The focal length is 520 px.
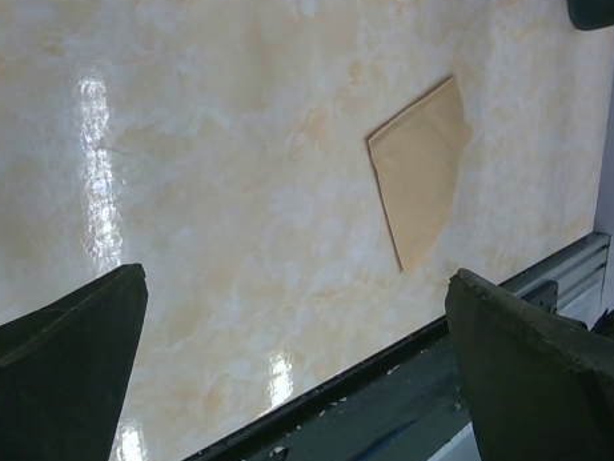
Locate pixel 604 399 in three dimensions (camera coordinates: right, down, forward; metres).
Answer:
(0.042, 0.024, 0.075)

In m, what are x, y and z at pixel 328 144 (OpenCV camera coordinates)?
(0.013, -0.053, 0.320)

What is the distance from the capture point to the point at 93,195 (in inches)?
8.72

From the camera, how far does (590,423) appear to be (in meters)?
0.078

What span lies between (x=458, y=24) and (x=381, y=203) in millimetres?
155

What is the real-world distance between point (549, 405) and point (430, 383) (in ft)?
1.297

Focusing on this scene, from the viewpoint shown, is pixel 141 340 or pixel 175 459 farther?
pixel 175 459

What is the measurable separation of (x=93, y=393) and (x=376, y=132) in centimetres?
27.5

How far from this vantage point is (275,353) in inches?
12.70

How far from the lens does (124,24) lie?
216 millimetres

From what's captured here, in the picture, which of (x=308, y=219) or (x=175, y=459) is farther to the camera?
(x=308, y=219)

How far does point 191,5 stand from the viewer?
237 mm

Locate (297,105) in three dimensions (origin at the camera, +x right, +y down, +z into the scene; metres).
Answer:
(-0.005, -0.071, 0.296)

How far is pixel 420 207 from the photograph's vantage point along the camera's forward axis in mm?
403

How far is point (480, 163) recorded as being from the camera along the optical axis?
1.519 ft

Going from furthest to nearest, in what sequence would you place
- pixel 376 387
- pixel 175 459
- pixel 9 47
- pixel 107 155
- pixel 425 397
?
pixel 425 397, pixel 376 387, pixel 175 459, pixel 107 155, pixel 9 47

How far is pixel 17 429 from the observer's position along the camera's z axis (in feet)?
0.270

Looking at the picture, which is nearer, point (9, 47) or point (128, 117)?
point (9, 47)

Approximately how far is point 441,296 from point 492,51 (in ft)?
0.701

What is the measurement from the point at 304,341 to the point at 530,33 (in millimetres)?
362

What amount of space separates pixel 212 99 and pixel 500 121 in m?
0.315

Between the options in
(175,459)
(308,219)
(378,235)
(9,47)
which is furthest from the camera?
(378,235)

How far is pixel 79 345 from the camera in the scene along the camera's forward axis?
0.344ft
